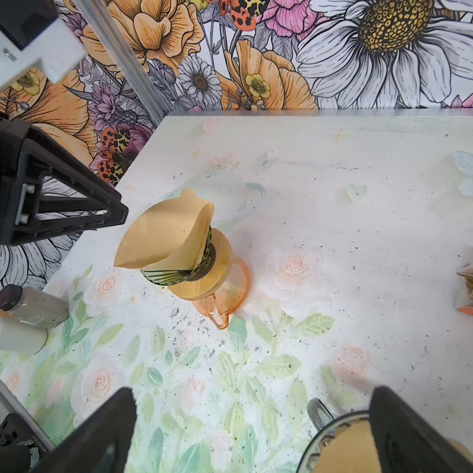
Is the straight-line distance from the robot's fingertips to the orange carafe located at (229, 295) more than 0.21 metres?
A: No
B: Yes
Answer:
B
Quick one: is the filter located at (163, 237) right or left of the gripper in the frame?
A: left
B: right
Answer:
A
